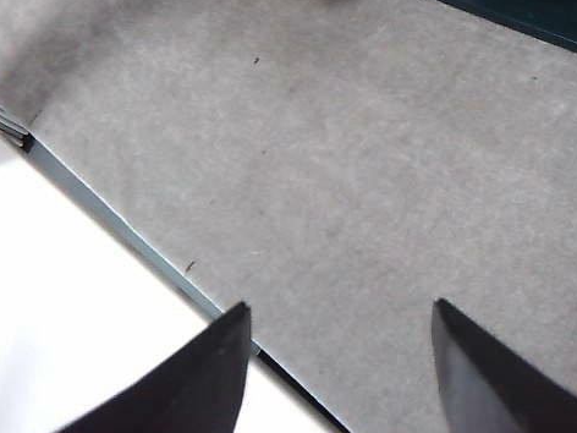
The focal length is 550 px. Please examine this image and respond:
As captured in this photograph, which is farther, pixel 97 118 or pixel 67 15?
pixel 67 15

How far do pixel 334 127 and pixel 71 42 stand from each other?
0.280 m

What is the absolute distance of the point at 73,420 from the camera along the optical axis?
0.381 metres

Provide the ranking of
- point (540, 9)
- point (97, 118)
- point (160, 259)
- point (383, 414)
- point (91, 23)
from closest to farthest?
point (383, 414), point (540, 9), point (160, 259), point (97, 118), point (91, 23)

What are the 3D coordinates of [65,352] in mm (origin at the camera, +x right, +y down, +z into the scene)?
(-151, 93, 400)

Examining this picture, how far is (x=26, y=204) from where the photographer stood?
461 mm

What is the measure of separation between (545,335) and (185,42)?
33.9cm

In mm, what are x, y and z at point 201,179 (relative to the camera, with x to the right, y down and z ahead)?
(-62, -27, 398)

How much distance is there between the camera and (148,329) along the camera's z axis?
0.378m

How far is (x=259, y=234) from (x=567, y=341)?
191 mm

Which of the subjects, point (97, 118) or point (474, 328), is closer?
point (474, 328)

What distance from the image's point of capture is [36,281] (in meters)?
0.431

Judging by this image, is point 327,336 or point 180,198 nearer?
point 327,336

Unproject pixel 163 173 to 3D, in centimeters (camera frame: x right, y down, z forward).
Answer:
(-9.1, -3.2, 41.4)

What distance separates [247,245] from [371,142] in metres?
0.105

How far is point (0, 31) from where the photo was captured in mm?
552

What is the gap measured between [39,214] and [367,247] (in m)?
0.270

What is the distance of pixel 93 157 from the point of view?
44.8 cm

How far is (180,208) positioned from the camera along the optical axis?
1.303ft

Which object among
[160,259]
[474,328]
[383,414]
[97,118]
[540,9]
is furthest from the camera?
[97,118]

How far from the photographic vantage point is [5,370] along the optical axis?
41.7 centimetres

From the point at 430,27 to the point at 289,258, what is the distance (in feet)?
0.587

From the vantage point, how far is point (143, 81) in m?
0.451
